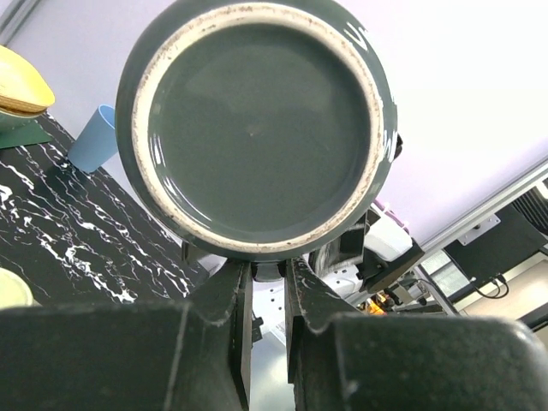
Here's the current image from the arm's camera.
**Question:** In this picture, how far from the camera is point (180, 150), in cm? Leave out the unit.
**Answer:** 9.7

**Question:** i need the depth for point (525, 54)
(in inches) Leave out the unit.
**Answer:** 27.0

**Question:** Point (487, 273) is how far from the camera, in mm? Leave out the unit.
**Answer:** 862

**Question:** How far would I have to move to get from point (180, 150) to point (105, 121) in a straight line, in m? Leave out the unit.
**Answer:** 0.628

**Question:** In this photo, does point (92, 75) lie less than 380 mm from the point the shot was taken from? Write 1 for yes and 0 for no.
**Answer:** 0

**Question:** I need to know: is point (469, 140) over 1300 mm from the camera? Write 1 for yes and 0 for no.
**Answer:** 0

